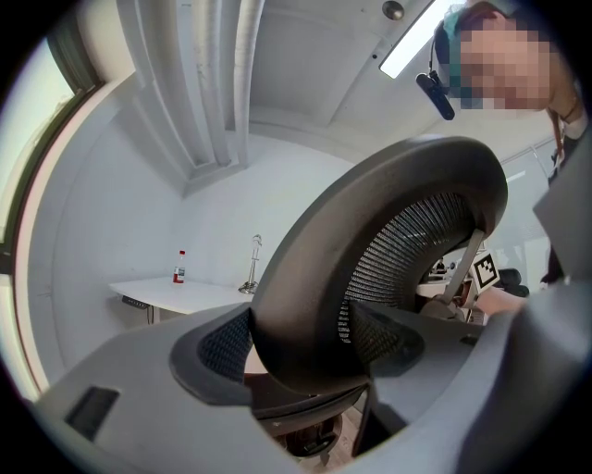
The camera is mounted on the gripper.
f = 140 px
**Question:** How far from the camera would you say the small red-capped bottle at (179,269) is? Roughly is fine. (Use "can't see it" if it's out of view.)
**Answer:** Approximately 67cm.

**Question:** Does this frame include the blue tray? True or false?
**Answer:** False.

